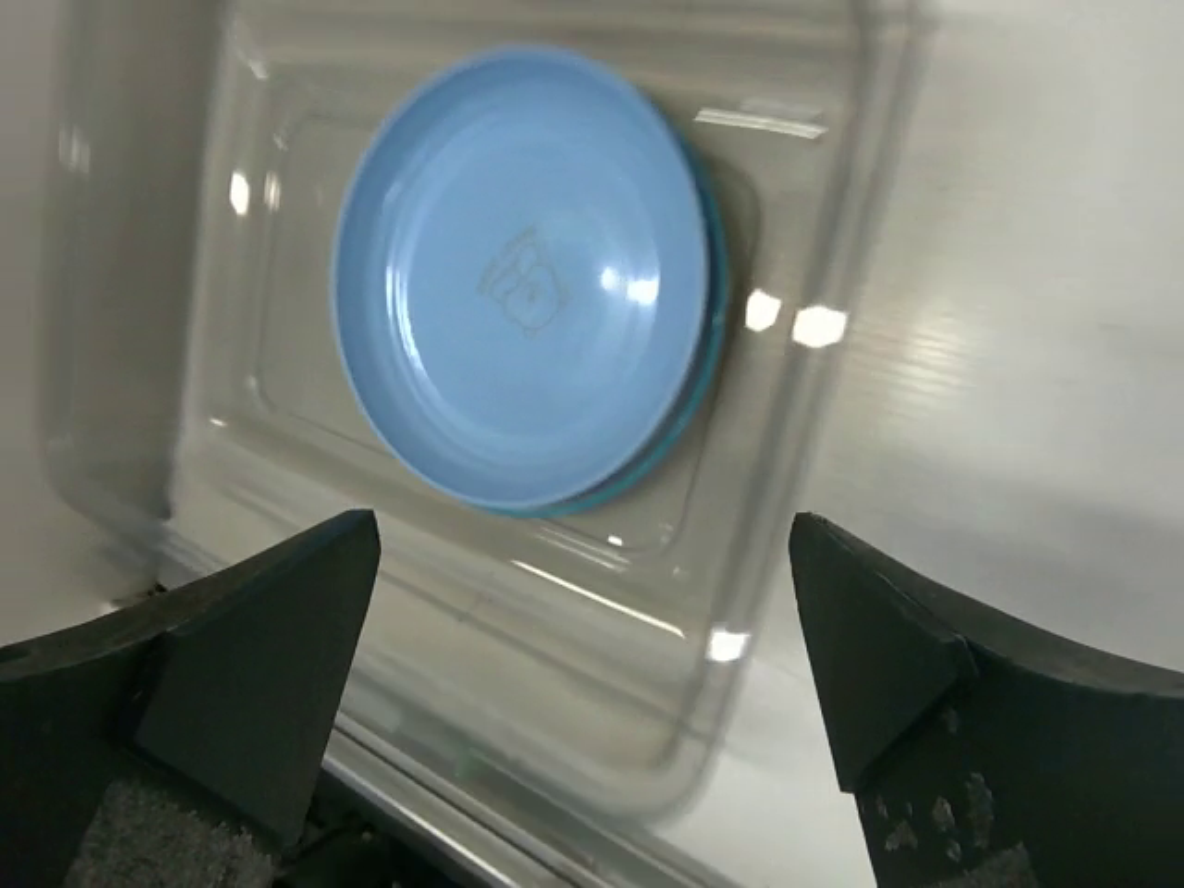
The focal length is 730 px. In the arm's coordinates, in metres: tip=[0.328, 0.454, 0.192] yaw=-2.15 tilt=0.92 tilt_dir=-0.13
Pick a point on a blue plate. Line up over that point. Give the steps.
Blue plate: pixel (520, 263)
Spot straight below the gripper: (807, 458)
Error right in the picture ≈ -0.127 m
Error up in the picture ≈ 0.087 m
Picture right, in the arm's axes = (cos(yaw), sin(yaw)) = (cos(-2.15), sin(-2.15)) = (-0.547, -0.837)
Picture up, in the arm's axes = (-sin(yaw), cos(yaw)) = (0.837, -0.547)
Move = error right × picture right + error up × picture up = -0.127 × (-0.547, -0.837) + 0.087 × (0.837, -0.547) = (0.142, 0.059) m
Goal = tip + move = (0.328, 0.454) + (0.142, 0.059) = (0.470, 0.513) m
Length of the move = √(0.142² + 0.059²) = 0.154 m
Lined up before moving (within 0.02 m)? 0.154 ≥ 0.02, so no
